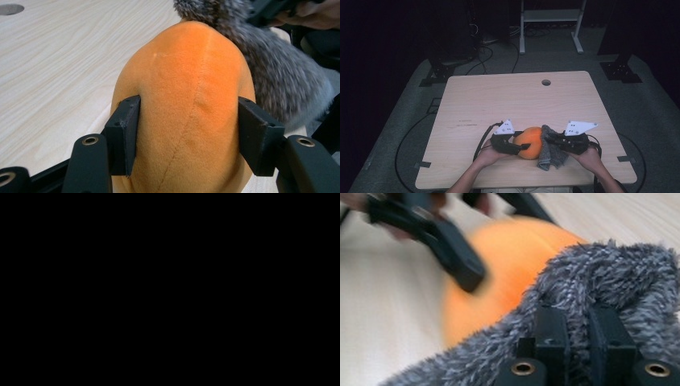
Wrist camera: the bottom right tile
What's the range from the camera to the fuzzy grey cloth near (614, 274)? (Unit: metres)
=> Around 0.097 metres
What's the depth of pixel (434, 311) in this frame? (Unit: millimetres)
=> Around 261 millimetres
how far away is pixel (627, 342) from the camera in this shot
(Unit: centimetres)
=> Around 7.0 centimetres
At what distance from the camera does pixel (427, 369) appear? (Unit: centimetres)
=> Around 8.5 centimetres
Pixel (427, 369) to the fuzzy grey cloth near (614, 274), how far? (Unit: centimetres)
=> Around 6.7 centimetres
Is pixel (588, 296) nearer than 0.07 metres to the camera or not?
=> No
